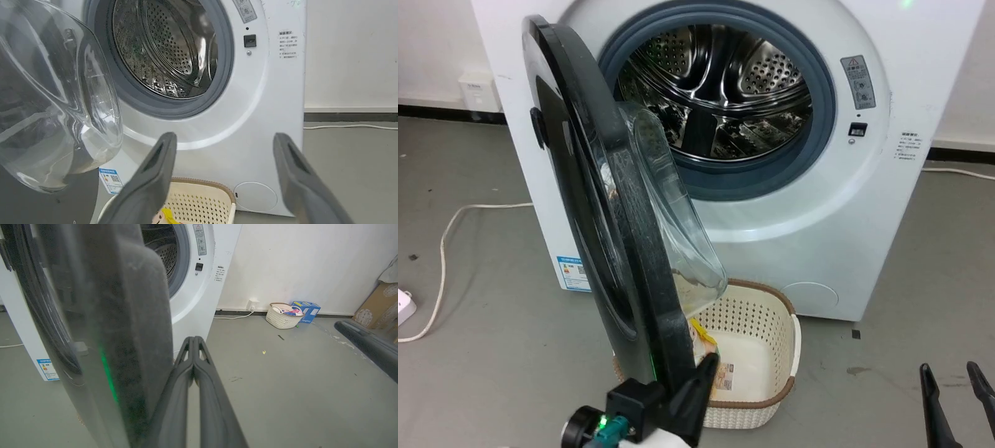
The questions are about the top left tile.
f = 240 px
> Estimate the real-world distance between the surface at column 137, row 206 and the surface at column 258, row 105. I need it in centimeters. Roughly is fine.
Looks like 43cm.
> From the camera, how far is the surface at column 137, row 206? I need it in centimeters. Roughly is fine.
7cm, roughly.
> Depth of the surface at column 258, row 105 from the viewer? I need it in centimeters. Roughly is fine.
I'd say 48cm.
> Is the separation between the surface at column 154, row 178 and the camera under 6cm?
no
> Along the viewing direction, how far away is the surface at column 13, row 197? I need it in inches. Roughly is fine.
Roughly 10in from the viewpoint.
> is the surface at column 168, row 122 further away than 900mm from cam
no
